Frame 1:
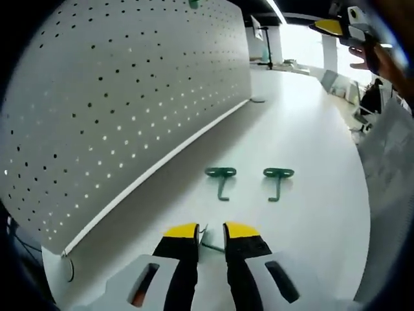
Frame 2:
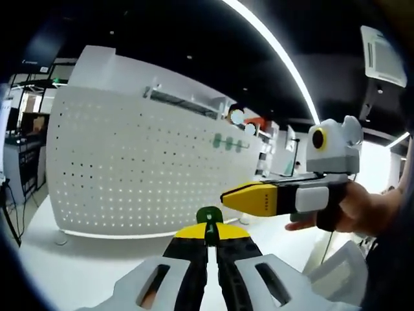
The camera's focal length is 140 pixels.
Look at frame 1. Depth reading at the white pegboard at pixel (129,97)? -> Depth: 15.6 cm.
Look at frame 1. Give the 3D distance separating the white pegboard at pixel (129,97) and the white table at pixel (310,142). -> Close to 33.2 cm.
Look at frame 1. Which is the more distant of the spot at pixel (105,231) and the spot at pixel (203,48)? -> the spot at pixel (203,48)
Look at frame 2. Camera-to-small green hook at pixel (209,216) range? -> Close to 12.1 cm.
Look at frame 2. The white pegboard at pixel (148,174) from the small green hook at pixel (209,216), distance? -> They're about 24.0 cm apart.
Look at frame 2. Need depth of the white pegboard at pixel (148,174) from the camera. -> Roughly 31.1 cm.
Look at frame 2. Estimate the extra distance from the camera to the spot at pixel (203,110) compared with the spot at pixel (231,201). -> It's 286.1 cm farther away.
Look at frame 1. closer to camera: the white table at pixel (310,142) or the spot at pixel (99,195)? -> The spot at pixel (99,195) is nearer the lens.
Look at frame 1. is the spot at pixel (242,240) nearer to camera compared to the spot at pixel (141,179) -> yes
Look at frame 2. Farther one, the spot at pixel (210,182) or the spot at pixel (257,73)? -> That would be the spot at pixel (257,73).
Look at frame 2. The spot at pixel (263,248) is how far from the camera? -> Roughly 36.3 cm.
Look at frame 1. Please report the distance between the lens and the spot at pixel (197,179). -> I'd say 20.4 cm.
